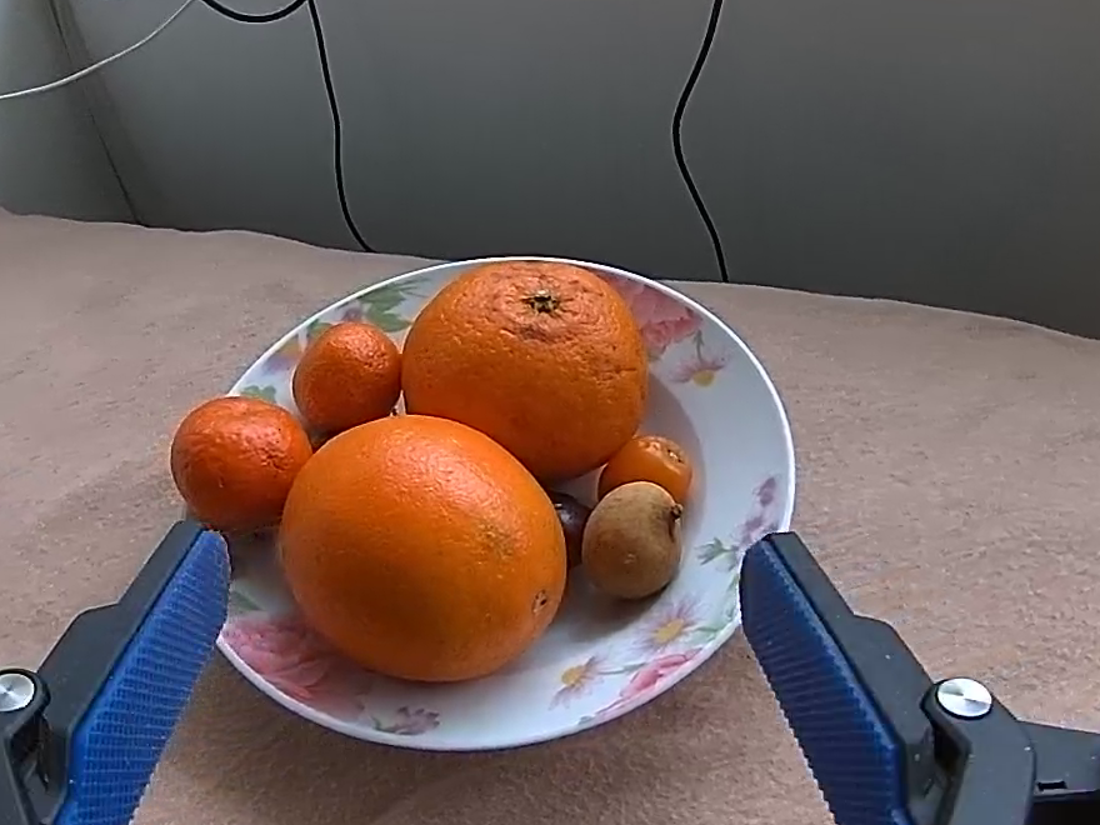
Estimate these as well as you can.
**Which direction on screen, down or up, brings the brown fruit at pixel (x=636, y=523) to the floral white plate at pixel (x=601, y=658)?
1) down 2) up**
1

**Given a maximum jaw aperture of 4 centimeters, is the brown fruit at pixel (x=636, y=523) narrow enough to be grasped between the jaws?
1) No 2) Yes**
2

